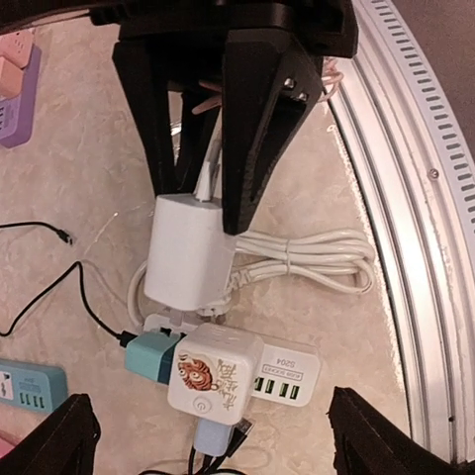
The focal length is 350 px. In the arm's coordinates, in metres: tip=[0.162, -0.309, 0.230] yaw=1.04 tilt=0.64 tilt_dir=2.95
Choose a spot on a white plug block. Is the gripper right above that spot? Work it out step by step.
White plug block: at (186, 252)
Going straight down, the gripper lands at: (270, 326)
Offset right in the image ~ -0.015 m
Offset up in the image ~ 0.050 m
Image right, in the arm's axes = (cos(yaw), sin(yaw)) = (cos(1.04), sin(1.04)) = (0.506, 0.862)
Image up, in the arm's axes = (-sin(yaw), cos(yaw)) = (-0.862, 0.506)
Move = offset right * image right + offset up * image up = -0.015 * (0.506, 0.862) + 0.050 * (-0.862, 0.506) = (-0.051, 0.012) m
Goal = tip + move = (0.162, -0.309) + (-0.051, 0.012) = (0.111, -0.297) m
Distance to move = sqrt((-0.051)**2 + 0.012**2) = 0.052 m
Lined up (within 0.02 m)? 0.052 >= 0.02, so no
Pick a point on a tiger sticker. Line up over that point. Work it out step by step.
Tiger sticker: at (196, 374)
Going straight down, the gripper lands at: (270, 326)
Offset right in the image ~ -0.044 m
Offset up in the image ~ -0.024 m
Image right, in the arm's axes = (cos(yaw), sin(yaw)) = (cos(1.04), sin(1.04)) = (0.506, 0.862)
Image up, in the arm's axes = (-sin(yaw), cos(yaw)) = (-0.862, 0.506)
Move = offset right * image right + offset up * image up = -0.044 * (0.506, 0.862) + (-0.024) * (-0.862, 0.506) = (-0.002, -0.050) m
Goal = tip + move = (0.162, -0.309) + (-0.002, -0.050) = (0.160, -0.359) m
Distance to move = sqrt((-0.002)**2 + (-0.050)**2) = 0.050 m
Lined up before the move (within 0.02 m)? 0.050 >= 0.02, so no
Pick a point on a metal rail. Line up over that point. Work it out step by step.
Metal rail: at (424, 198)
Going straight down, the gripper lands at: (270, 326)
Offset right in the image ~ 0.155 m
Offset up in the image ~ 0.109 m
Image right, in the arm's axes = (cos(yaw), sin(yaw)) = (cos(1.04), sin(1.04)) = (0.506, 0.862)
Image up, in the arm's axes = (-sin(yaw), cos(yaw)) = (-0.862, 0.506)
Move = offset right * image right + offset up * image up = 0.155 * (0.506, 0.862) + 0.109 * (-0.862, 0.506) = (-0.016, 0.189) m
Goal = tip + move = (0.162, -0.309) + (-0.016, 0.189) = (0.146, -0.120) m
Distance to move = sqrt((-0.016)**2 + 0.189**2) = 0.190 m
Lined up before the move (within 0.02 m)? 0.190 >= 0.02, so no
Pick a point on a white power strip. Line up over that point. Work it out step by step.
White power strip: at (290, 373)
Going straight down, the gripper lands at: (270, 326)
Offset right in the image ~ 0.019 m
Offset up in the image ~ -0.038 m
Image right, in the arm's axes = (cos(yaw), sin(yaw)) = (cos(1.04), sin(1.04)) = (0.506, 0.862)
Image up, in the arm's axes = (-sin(yaw), cos(yaw)) = (-0.862, 0.506)
Move = offset right * image right + offset up * image up = 0.019 * (0.506, 0.862) + (-0.038) * (-0.862, 0.506) = (0.042, -0.003) m
Goal = tip + move = (0.162, -0.309) + (0.042, -0.003) = (0.204, -0.312) m
Distance to move = sqrt(0.042**2 + (-0.003)**2) = 0.042 m
Lined up before the move (within 0.02 m)? 0.042 >= 0.02, so no
